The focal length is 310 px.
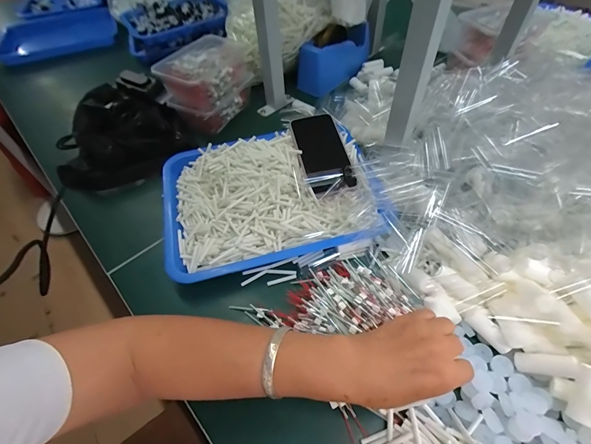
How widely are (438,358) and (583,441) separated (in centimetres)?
16.0

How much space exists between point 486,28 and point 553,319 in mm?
604

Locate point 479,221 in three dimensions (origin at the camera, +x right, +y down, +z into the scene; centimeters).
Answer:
(24.7, 0.0, 41.5)

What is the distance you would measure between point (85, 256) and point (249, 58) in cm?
118.4

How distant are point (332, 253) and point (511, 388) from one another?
24.0 centimetres

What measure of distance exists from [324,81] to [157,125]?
36.4 cm

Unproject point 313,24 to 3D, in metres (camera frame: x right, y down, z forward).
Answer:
(0.035, -0.386, 0.609)

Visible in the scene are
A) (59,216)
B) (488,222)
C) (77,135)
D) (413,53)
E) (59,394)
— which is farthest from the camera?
(59,216)

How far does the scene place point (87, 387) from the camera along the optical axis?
9.84 inches

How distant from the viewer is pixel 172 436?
0.416m

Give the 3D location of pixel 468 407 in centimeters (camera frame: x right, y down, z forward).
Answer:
(17.7, 18.9, 31.4)

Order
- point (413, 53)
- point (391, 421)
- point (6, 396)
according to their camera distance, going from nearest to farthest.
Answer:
1. point (6, 396)
2. point (391, 421)
3. point (413, 53)

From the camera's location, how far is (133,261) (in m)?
0.444

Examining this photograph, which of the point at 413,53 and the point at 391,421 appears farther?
the point at 413,53

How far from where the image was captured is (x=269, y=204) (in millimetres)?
454

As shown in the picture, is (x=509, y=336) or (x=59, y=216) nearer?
(x=509, y=336)

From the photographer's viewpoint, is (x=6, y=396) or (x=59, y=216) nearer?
(x=6, y=396)

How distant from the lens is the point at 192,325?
0.293 m

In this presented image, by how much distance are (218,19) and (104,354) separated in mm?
779

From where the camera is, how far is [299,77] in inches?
26.85

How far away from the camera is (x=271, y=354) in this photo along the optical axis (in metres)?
0.268

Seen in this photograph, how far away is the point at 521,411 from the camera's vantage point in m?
0.297

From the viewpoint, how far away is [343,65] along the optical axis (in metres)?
0.692
